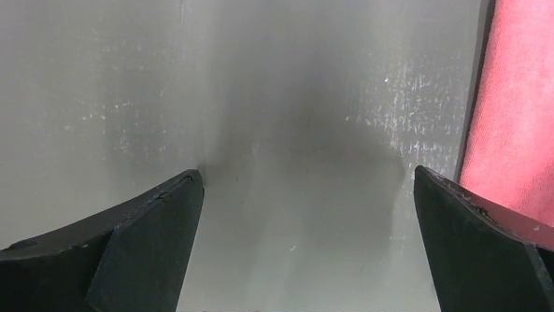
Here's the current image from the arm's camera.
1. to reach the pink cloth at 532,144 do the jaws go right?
yes
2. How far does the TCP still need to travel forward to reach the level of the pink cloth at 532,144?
1.3cm
